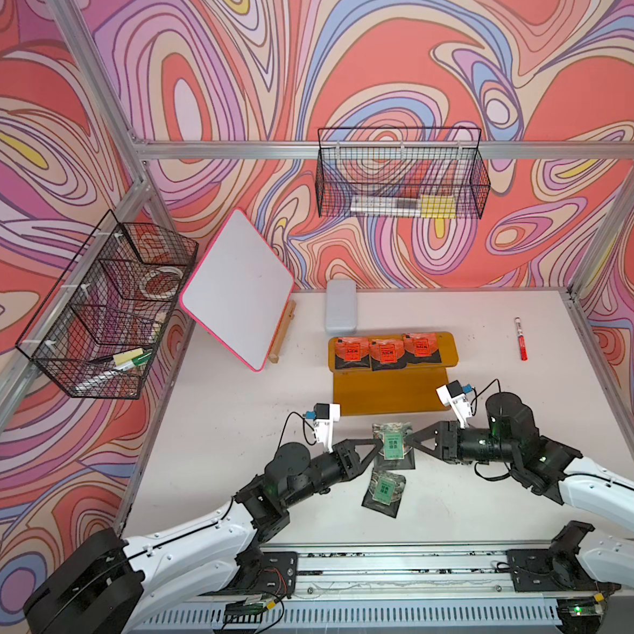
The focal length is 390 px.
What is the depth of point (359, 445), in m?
0.732
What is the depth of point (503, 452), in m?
0.631
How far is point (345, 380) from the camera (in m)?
1.022
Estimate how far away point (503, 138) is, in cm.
91.9
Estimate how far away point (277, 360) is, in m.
1.055
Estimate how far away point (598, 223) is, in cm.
108.2
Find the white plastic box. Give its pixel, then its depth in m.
(340, 300), 1.183 m
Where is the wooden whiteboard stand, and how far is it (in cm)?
(280, 338), 105.0 cm
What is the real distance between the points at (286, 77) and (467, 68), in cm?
37.7
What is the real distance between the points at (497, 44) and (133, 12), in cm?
68.9
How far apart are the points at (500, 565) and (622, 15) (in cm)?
106.1
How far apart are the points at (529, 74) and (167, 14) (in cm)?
71.6
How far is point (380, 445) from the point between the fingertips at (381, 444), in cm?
0.7
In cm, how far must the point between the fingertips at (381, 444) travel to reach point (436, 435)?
11.5
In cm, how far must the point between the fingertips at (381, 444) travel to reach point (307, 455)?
18.5
